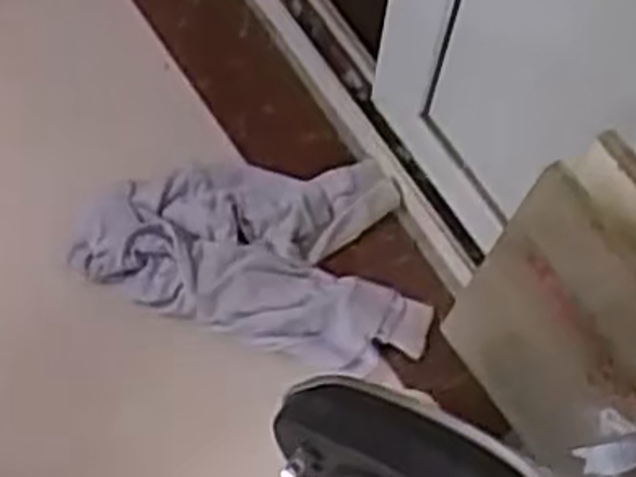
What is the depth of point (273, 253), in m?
1.214
